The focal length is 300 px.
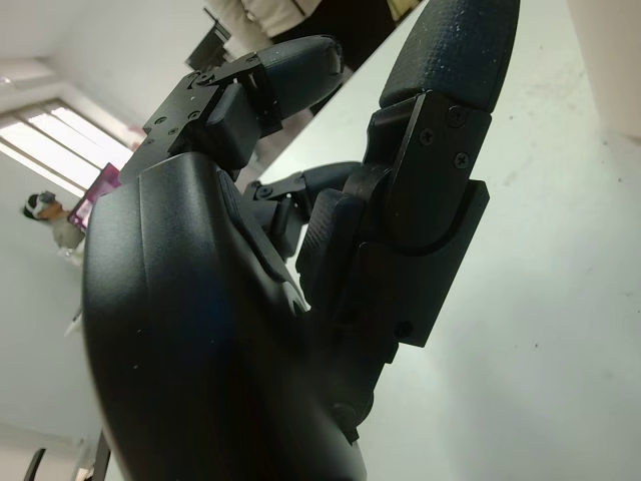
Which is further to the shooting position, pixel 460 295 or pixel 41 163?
pixel 41 163

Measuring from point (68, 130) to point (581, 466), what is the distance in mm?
1747

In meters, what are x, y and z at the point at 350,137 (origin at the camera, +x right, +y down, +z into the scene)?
(0.028, -0.069, 0.217)

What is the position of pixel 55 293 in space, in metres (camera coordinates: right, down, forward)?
(-0.672, 0.159, 0.772)

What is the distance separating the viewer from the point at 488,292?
0.301 ft

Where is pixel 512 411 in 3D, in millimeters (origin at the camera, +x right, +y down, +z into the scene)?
(49, 44, 72)

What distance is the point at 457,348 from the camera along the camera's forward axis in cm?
8.9

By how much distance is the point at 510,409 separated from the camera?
2.85 inches

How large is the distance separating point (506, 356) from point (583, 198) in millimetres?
52

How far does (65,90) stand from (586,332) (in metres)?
1.895

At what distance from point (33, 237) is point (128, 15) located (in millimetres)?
965

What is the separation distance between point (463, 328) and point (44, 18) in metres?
1.767

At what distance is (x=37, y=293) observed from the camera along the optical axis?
739 mm

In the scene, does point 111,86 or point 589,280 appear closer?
point 589,280

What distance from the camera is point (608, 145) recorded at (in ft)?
0.297

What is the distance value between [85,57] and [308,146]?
1.579m

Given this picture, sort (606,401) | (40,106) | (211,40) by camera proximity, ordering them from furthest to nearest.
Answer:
(40,106)
(211,40)
(606,401)

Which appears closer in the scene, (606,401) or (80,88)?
(606,401)

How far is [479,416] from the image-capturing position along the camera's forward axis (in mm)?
76

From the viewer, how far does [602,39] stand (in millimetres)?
69

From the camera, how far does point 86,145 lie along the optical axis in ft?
4.343

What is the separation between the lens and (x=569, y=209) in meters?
0.088

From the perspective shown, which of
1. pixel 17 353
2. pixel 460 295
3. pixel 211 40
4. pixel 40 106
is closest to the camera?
pixel 460 295
